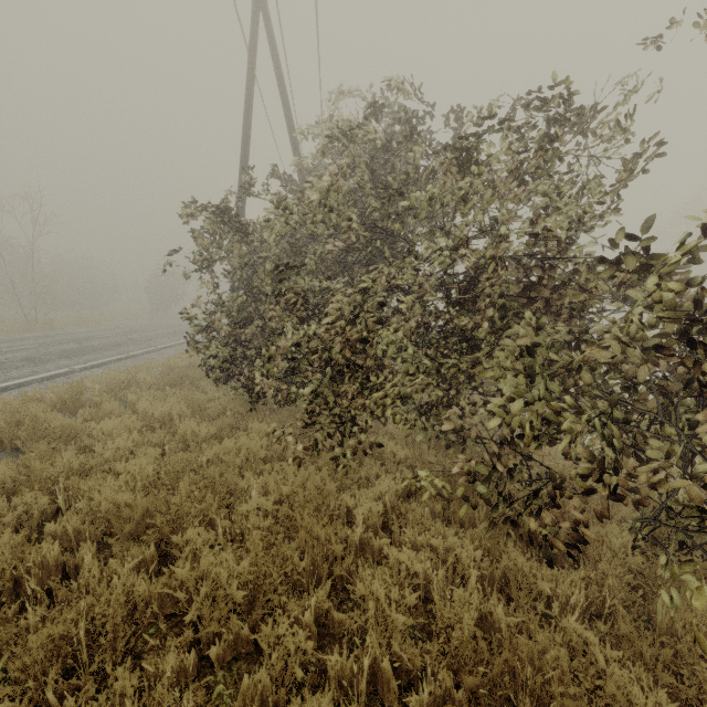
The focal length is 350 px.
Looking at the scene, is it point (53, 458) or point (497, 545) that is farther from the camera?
point (53, 458)

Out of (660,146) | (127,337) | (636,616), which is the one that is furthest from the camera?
(127,337)

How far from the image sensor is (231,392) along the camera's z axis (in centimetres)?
702

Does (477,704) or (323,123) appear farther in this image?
(323,123)

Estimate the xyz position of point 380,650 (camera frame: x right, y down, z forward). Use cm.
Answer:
(19, 212, 253)

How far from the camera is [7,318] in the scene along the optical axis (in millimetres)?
23688

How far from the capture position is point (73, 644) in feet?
8.29

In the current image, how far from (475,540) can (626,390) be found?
210cm

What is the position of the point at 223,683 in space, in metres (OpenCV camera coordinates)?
(-0.94, 2.38, 2.56)

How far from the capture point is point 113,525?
388 cm

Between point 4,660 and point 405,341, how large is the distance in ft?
13.3

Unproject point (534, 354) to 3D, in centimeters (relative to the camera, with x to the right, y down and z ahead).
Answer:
(175, 1, 342)

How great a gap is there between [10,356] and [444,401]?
14.1 meters

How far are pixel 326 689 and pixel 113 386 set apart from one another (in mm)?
8238

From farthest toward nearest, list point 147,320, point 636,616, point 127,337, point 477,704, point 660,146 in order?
point 147,320
point 127,337
point 660,146
point 636,616
point 477,704

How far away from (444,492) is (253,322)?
201 inches

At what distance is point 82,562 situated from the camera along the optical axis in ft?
11.2

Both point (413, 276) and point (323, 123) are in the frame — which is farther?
point (323, 123)

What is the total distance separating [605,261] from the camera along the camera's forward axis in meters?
3.05

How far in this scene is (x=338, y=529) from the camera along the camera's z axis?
3.59 meters

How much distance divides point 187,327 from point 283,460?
887 inches

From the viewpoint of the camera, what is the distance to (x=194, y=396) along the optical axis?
28.2 feet
